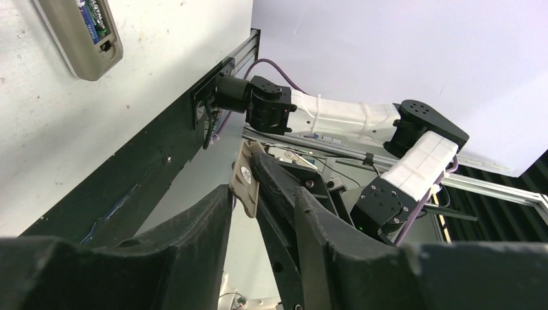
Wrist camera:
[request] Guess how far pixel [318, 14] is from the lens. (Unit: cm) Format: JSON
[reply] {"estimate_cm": 69.1}
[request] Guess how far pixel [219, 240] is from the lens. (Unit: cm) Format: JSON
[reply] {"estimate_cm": 12.5}
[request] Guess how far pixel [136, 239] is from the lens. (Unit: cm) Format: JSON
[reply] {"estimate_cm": 7.6}
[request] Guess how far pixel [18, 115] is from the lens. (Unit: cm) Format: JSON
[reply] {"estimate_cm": 18.2}
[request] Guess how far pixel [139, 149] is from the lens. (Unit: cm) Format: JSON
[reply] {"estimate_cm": 33.1}
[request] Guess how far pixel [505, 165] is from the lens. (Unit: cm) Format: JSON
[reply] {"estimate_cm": 88.7}
